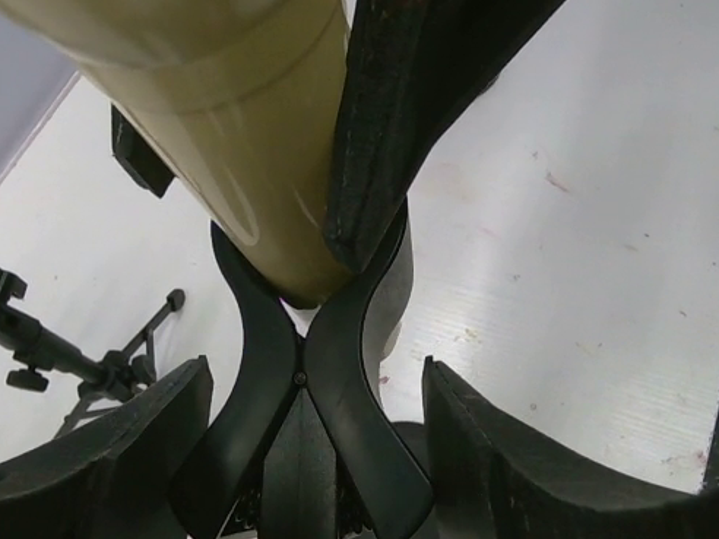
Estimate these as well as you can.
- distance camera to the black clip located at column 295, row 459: 10.5 centimeters
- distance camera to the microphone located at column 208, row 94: 6.9 centimeters
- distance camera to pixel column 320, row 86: 7.9 centimeters
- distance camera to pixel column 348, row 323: 11.4 centimeters
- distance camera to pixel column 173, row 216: 55.3 centimeters
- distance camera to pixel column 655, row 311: 44.0 centimeters
